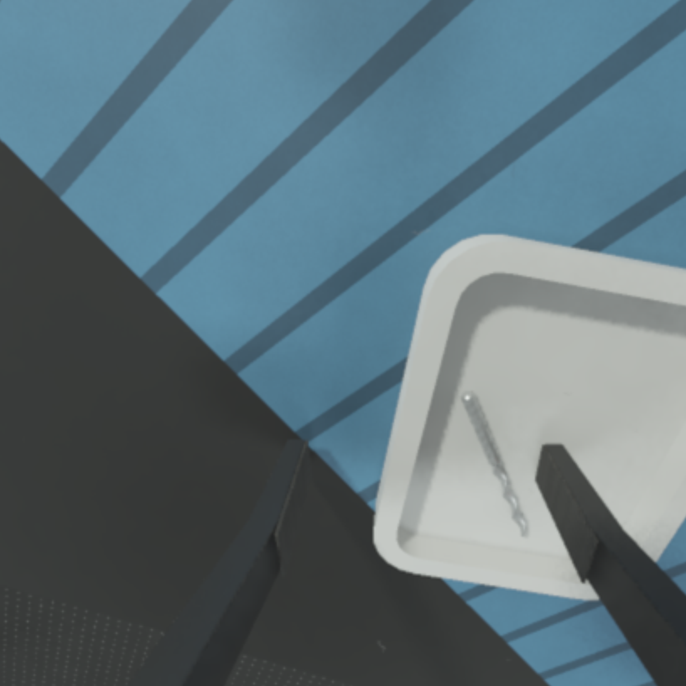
The vector from the tray seen at [571, 389] to point [426, 0] has a length of 4.0 inches.
The vector from point [671, 136] to point [79, 62] has a length of 5.4 inches.
The vector from point [309, 396] to point [624, 66] has a length of 4.5 inches.
The vector from point [244, 116] to point [54, 20] has a length of 1.7 inches.
Looking through the camera, the tray seen at [571, 389] is about 4.1 inches away.
Between point [671, 136] and point [309, 396], the lens is nearest to point [671, 136].
Along the camera's viewing axis, point [244, 116] is 3.6 inches out.
The distance between the camera and point [426, 0] comes out to 3.1 inches.
